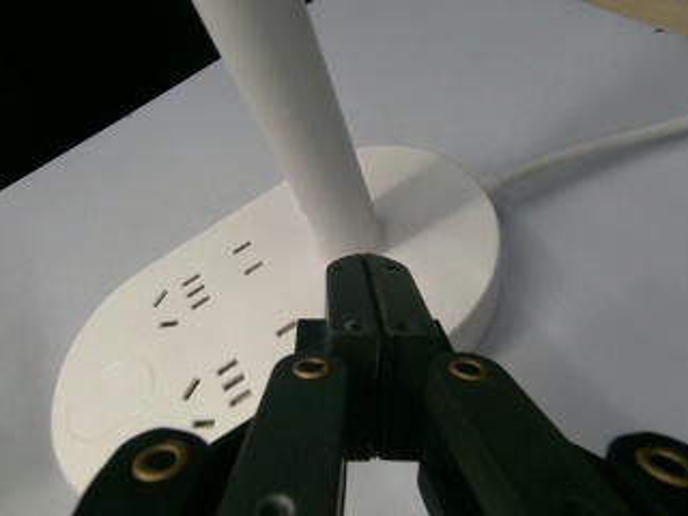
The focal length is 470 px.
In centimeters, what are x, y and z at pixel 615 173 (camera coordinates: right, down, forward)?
(11.1, -3.5, 19.8)

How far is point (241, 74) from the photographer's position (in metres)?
0.105

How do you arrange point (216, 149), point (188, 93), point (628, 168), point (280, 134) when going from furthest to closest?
point (188, 93) > point (216, 149) > point (628, 168) > point (280, 134)

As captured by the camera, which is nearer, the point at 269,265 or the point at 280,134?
the point at 280,134

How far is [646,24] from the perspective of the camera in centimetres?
24.3

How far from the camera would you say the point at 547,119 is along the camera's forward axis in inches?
8.89

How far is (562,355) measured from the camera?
0.163 m

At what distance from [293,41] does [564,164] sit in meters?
0.150

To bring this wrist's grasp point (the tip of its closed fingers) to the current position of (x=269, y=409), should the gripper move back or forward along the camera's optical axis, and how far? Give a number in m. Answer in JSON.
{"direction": "back", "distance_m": 0.051}

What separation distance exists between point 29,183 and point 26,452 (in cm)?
20.4

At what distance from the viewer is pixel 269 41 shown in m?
0.098

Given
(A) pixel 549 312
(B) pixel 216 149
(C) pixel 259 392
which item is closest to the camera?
(C) pixel 259 392

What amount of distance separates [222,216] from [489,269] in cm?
14.8

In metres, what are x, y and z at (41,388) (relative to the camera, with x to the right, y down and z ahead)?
(-0.145, 0.062, 0.214)

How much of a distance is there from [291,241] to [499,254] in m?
0.076

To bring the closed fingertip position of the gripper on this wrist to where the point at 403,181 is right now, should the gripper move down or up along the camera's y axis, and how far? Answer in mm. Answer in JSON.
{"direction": "up", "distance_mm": 36}

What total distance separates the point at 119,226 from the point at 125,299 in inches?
3.68

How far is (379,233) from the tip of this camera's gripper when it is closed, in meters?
0.057

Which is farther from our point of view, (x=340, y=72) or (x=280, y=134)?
(x=340, y=72)

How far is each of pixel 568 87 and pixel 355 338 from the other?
21.2cm

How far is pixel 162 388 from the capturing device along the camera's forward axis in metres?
0.161

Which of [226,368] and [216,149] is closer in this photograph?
[226,368]

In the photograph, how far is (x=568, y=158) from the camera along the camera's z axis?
200 mm

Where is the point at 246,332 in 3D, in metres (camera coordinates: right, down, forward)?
(-0.035, 0.026, 0.164)

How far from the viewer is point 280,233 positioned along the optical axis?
18.6 centimetres

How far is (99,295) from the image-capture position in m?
0.238

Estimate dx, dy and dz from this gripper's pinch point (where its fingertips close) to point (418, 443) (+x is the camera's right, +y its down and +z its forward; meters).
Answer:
(0.011, 0.026, -0.030)
